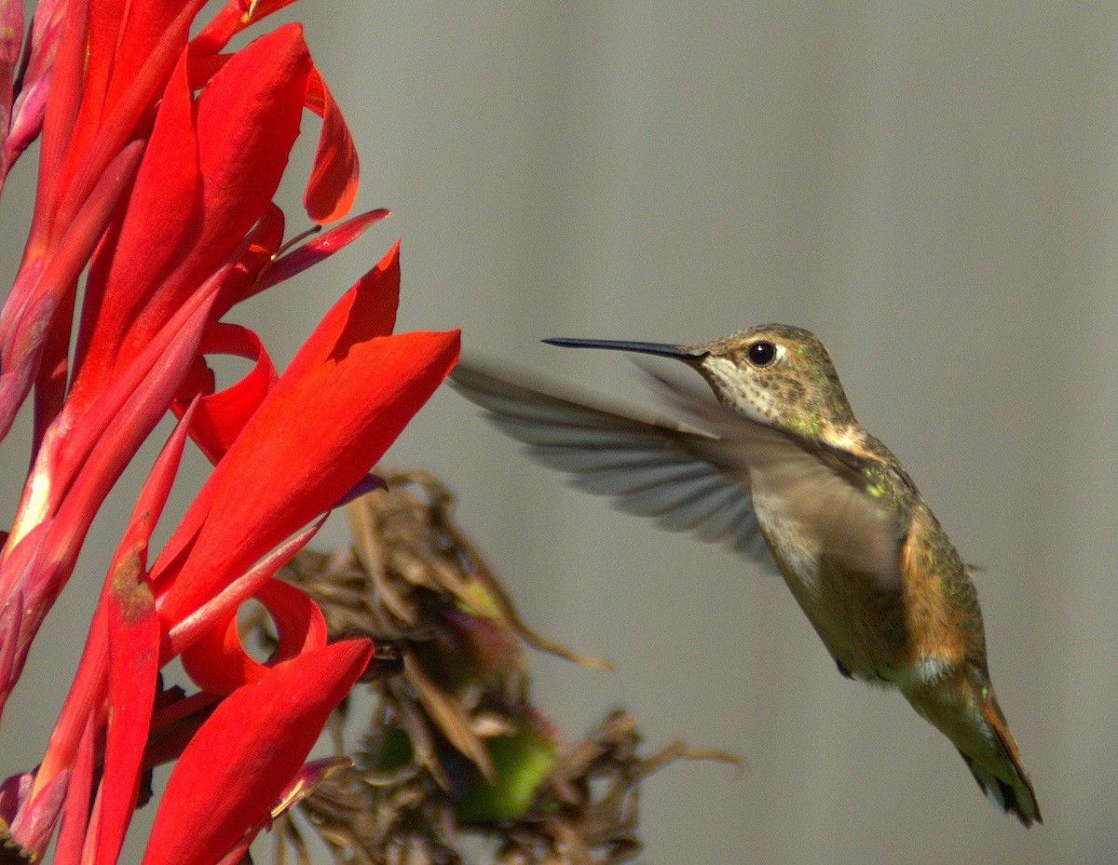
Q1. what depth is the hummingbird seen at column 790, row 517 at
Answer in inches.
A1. Looks like 8.0 inches.

